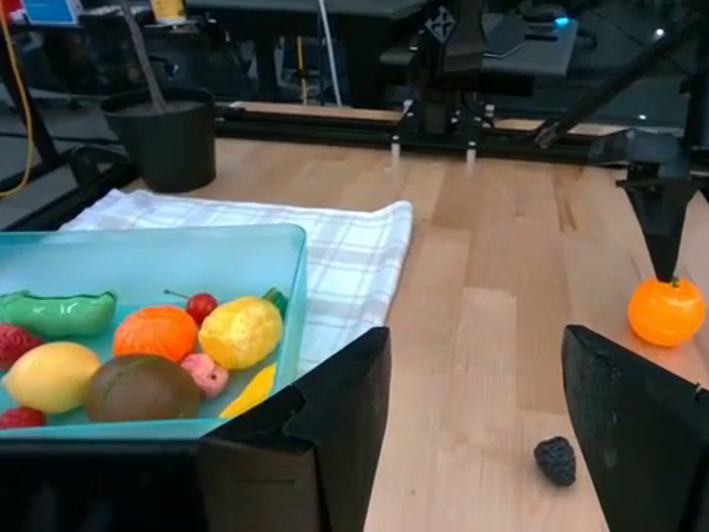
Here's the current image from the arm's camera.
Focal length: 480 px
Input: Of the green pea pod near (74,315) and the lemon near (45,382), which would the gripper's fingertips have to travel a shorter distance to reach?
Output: the lemon
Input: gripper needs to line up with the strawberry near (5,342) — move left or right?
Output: left
